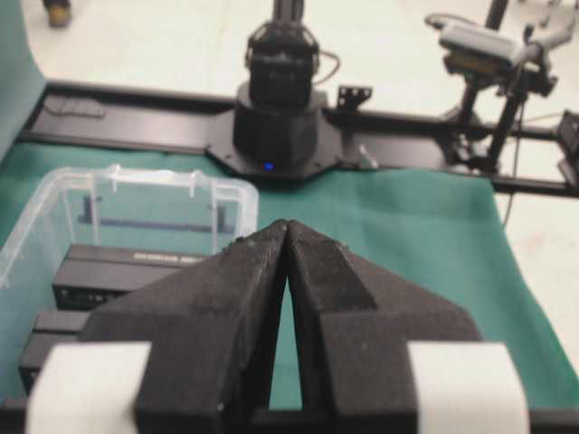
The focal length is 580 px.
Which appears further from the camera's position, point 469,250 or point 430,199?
point 430,199

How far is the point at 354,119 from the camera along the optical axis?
923mm

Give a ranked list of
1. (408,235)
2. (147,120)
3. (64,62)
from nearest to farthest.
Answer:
(408,235), (147,120), (64,62)

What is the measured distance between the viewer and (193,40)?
256.7 cm

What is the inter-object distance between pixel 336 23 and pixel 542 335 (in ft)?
9.511

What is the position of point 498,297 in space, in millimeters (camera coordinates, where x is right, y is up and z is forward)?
(37, -15, 99)

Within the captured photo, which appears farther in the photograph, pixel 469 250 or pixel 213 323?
pixel 469 250

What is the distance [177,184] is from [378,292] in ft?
1.657

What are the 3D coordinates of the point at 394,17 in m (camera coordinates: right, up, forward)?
(0.579, 0.994, 2.931)

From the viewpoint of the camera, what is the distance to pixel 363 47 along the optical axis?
8.638 feet

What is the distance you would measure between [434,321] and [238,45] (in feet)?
8.672

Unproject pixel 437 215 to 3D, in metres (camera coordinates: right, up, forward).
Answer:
(0.208, -0.004, 0.766)

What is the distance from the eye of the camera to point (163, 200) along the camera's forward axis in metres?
0.579

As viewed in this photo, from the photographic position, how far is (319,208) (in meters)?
0.758

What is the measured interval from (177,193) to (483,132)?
0.571 meters

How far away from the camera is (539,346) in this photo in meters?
0.087

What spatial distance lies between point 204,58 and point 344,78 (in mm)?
599

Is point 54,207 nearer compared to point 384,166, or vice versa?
point 54,207

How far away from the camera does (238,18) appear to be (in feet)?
9.217

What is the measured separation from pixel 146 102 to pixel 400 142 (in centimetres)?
40.2

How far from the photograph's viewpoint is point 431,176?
81.1 centimetres

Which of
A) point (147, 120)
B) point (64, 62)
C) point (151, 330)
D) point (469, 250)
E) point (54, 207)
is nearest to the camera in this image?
point (151, 330)

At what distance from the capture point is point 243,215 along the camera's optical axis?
0.511 m
